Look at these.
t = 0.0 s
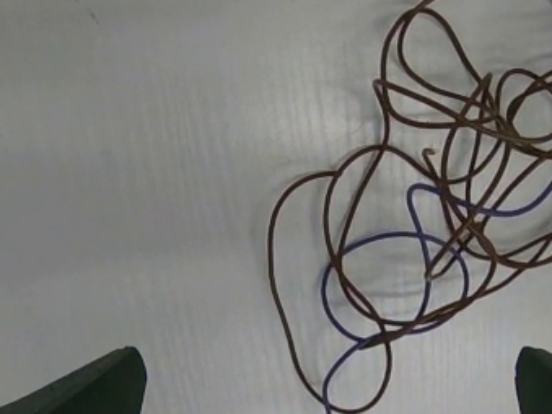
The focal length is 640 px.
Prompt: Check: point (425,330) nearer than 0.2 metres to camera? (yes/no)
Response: No.

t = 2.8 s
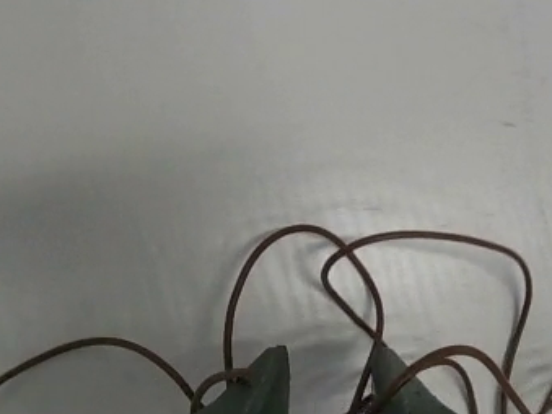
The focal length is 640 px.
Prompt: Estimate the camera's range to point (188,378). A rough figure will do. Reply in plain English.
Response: Point (188,378) appears at a camera distance of 0.15 metres.

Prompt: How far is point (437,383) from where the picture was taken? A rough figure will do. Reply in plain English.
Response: Point (437,383) has a depth from the camera of 0.16 metres.

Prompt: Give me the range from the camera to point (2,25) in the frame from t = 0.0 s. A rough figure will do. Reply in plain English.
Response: Point (2,25) in the frame from t = 0.0 s appears at a camera distance of 0.22 metres.

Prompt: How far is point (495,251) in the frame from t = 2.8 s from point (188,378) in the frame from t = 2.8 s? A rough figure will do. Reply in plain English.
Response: The real-world distance between point (495,251) in the frame from t = 2.8 s and point (188,378) in the frame from t = 2.8 s is approximately 0.09 metres.

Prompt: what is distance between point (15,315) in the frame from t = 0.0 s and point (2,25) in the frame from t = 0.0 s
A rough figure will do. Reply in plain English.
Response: In the real scene, point (15,315) in the frame from t = 0.0 s and point (2,25) in the frame from t = 0.0 s are separated by 0.10 metres, point to point.

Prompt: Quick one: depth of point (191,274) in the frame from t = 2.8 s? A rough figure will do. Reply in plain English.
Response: Point (191,274) in the frame from t = 2.8 s has a depth from the camera of 0.16 metres.

